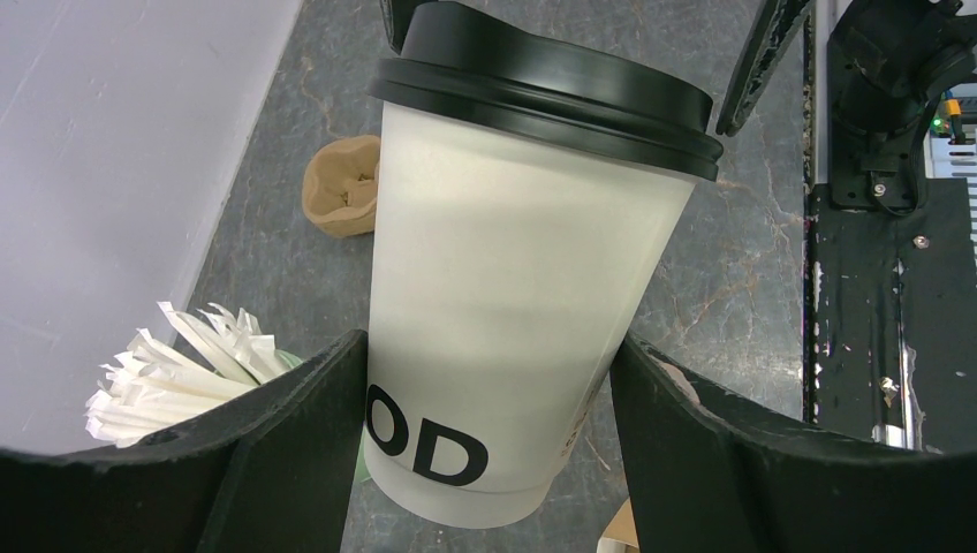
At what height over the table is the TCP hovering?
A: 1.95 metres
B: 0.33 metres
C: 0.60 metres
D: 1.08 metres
B
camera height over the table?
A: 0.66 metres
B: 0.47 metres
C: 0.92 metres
B
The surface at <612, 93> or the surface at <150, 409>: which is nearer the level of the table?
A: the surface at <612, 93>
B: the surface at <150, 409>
B
